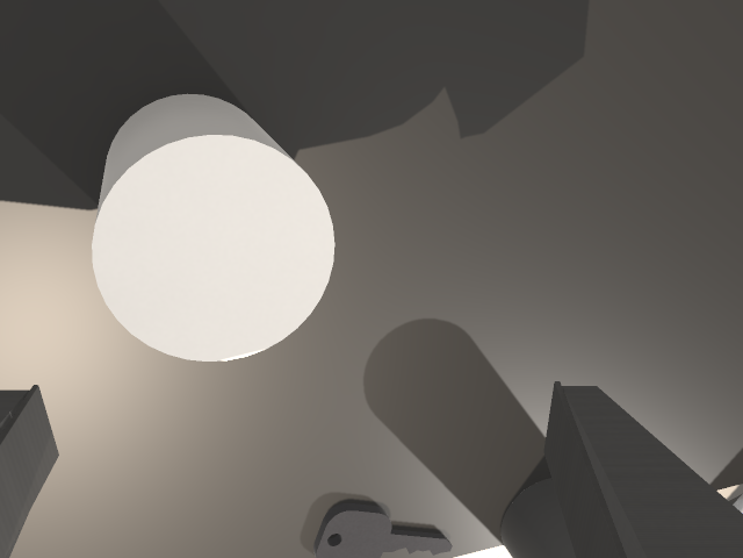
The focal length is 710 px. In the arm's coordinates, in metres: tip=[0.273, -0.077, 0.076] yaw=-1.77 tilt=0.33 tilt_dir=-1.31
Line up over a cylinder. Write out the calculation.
Cylinder: at (208, 231)
Going straight down, the gripper lands at: (239, 267)
Offset right in the picture ≈ -0.009 m
Offset up in the picture ≈ 0.024 m
Picture right, in the arm's axes = (cos(yaw), sin(yaw)) = (cos(-1.77), sin(-1.77)) = (-0.198, -0.980)
Picture up, in the arm's axes = (-sin(yaw), cos(yaw)) = (0.980, -0.198)
Move = offset right * picture right + offset up * picture up = -0.009 * (-0.198, -0.980) + 0.024 * (0.980, -0.198) = (0.025, 0.004) m
New position = tip + move = (0.273, -0.077) + (0.025, 0.004) = (0.298, -0.073) m
Length of the move = sqrt(0.025^2 + 0.004^2) = 0.025 m
Lined up already (within 0.02 m)? 0.025 >= 0.02, so no
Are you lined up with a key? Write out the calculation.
Key: at (369, 535)
Going straight down, the gripper lands at: (239, 267)
Offset right in the picture ≈ 0.028 m
Offset up in the picture ≈ -0.078 m
Picture right, in the arm's axes = (cos(yaw), sin(yaw)) = (cos(-1.77), sin(-1.77)) = (-0.198, -0.980)
Picture up, in the arm's axes = (-sin(yaw), cos(yaw)) = (0.980, -0.198)
Move = offset right * picture right + offset up * picture up = 0.028 * (-0.198, -0.980) + (-0.078) * (0.980, -0.198) = (-0.082, -0.012) m
New position = tip + move = (0.273, -0.077) + (-0.082, -0.012) = (0.191, -0.089) m
Length of the move = sqrt((-0.082)^2 + (-0.012)^2) = 0.083 m
Lined up (within 0.02 m)? 0.083 >= 0.02, so no
